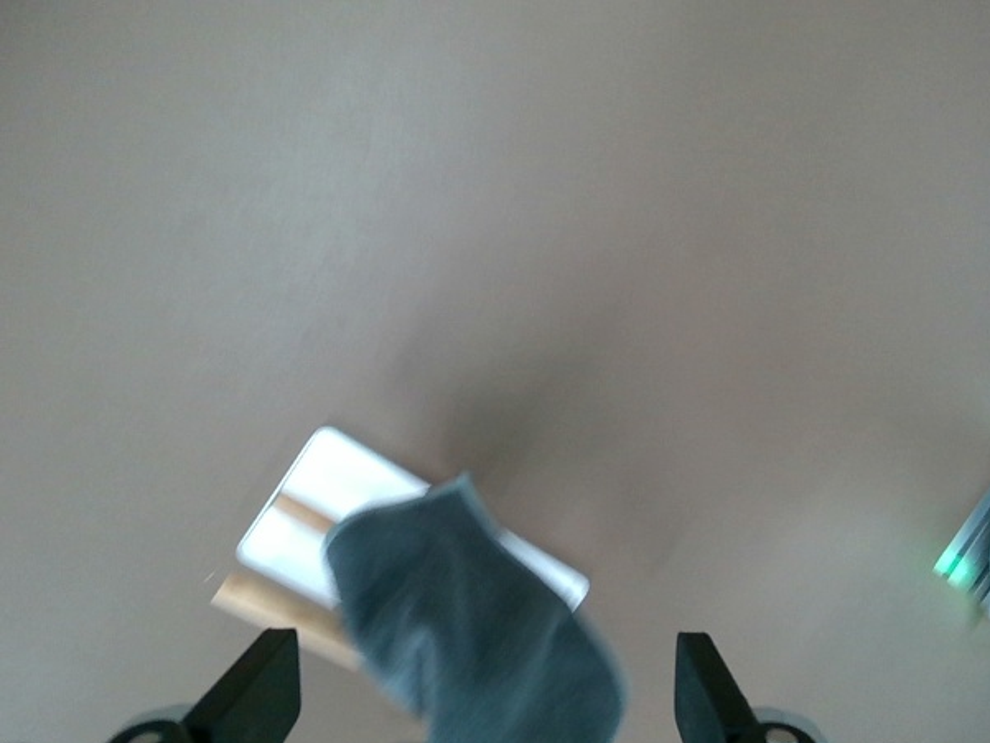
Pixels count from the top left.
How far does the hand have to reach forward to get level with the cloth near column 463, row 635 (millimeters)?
Approx. 164 mm.

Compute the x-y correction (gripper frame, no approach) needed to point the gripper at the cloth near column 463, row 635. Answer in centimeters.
The gripper should go 2.6 cm to the left and 7.4 cm down.

